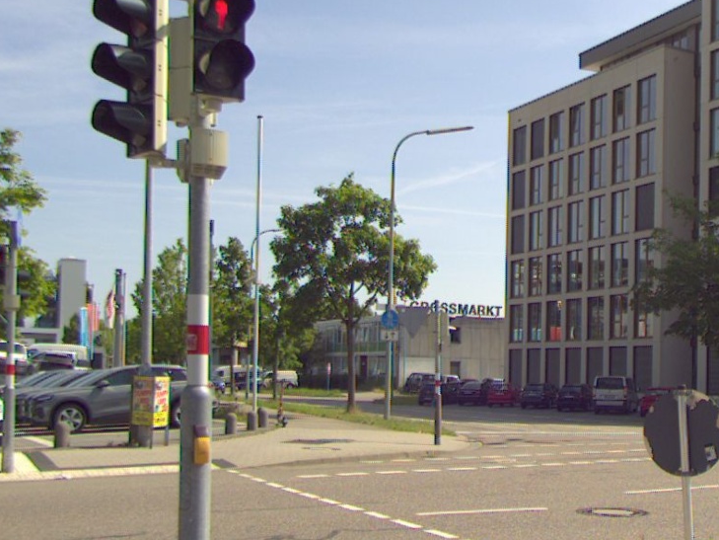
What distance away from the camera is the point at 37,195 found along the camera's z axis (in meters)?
17.7

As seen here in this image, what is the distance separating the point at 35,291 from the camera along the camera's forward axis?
17570mm

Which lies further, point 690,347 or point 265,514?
point 690,347

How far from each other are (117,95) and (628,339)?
6299 cm

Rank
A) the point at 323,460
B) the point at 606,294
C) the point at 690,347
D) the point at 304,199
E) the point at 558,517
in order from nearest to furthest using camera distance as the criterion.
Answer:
the point at 558,517, the point at 323,460, the point at 304,199, the point at 690,347, the point at 606,294

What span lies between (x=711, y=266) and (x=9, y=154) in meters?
31.2

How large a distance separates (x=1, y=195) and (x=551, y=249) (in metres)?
60.4

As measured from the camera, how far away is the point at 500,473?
1357cm

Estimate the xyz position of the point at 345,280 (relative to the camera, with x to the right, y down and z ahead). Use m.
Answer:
(-0.40, 0.40, 34.39)

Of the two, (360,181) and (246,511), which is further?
(360,181)

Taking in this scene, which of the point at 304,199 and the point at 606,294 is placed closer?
the point at 304,199

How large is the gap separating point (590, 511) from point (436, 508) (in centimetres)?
158

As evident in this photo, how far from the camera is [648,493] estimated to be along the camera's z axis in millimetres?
11021

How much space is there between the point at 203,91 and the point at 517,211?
75354 millimetres

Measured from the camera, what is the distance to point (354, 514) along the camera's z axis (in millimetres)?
9276

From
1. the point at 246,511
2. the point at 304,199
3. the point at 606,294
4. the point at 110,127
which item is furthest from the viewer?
the point at 606,294

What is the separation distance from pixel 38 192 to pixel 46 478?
6.32 m

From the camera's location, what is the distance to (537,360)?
74733 millimetres

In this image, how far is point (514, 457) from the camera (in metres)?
16.3

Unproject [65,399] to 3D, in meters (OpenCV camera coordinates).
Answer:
(-7.07, 3.07, 24.60)

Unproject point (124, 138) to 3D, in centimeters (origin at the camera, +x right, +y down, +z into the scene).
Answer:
(-115, -62, 510)

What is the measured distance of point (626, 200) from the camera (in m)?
65.6

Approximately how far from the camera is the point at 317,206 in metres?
33.0
